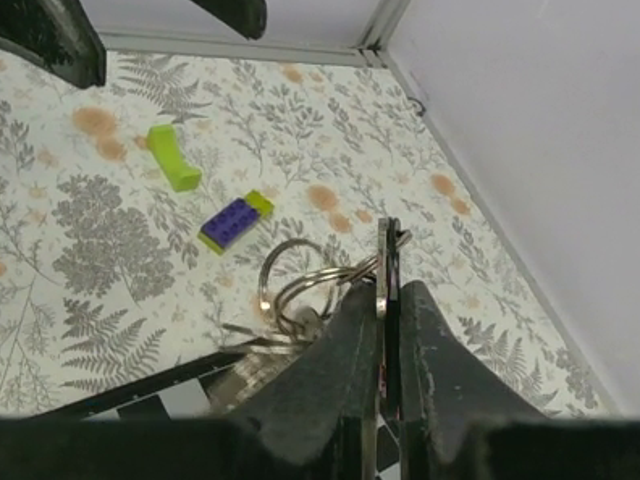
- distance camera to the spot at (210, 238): 71.8 centimetres
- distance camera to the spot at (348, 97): 98.8 centimetres
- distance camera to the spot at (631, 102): 77.4 centimetres
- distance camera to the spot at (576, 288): 87.1 centimetres
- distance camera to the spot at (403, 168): 93.9 centimetres
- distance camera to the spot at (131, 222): 70.8 centimetres
